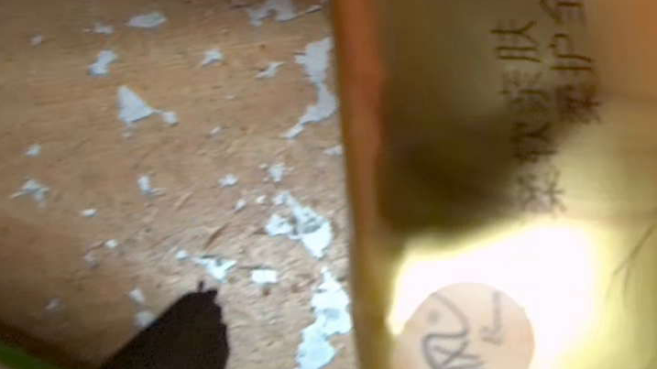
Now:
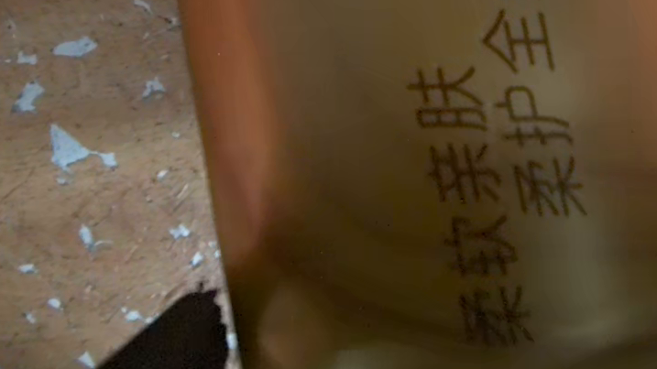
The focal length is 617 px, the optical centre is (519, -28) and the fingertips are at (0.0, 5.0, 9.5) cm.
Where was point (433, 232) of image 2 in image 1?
[502, 132]
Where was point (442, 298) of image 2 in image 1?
[506, 178]
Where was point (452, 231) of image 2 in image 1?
[515, 131]
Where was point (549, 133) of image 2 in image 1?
[580, 66]
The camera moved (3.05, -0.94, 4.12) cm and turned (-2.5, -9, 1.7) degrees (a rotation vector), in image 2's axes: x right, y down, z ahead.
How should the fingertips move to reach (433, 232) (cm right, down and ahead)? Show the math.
In image 1: (502, 132)
Lens distortion: small
With the camera's turn undone = (502, 132) rotated by (2.5, 9, -1.7) degrees = (603, 104)
Disparity in x = 603 - 433 = 170 px
Pixels from centre = 603 - 519 = 84 px
Depth = (focal length × move right - pixels from centre × move ahead) / disparity = (617 × 3.05 - 84 × 4.12) / 170 = (1881.85 - 346.08) / 170 = 1535.77 / 170 = 9.0 cm
Right of the camera ≈ -1.3 cm
Down from the camera ≈ 3.6 cm
Offset = (right, down, depth) - fingertips = (-1.3, 3.6, 9.0) - (0.0, 5.0, 9.5) = (-1.3, -1.4, -0.5) cm
Between the fingers? maybe
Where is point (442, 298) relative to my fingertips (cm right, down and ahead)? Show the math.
In image 1: (506, 178)
Lens distortion: small
With the camera's turn undone = (506, 178) rotated by (2.5, 9, -1.7) degrees = (609, 149)
Disparity in x = 609 - 442 = 167 px
Pixels from centre = 609 - 519 = 90 px
Depth = (focal length × move right - pixels from centre × move ahead) / disparity = (617 × 3.05 - 90 × 4.12) / 167 = (1881.85 - 370.8) / 167 = 1511.05 / 167 = 9.0 cm
Right of the camera ≈ -1.1 cm
Down from the camera ≈ 4.5 cm
Offset = (right, down, depth) - fingertips = (-1.1, 4.5, 9.0) - (0.0, 5.0, 9.5) = (-1.1, -0.5, -0.5) cm
Between the fingers? yes
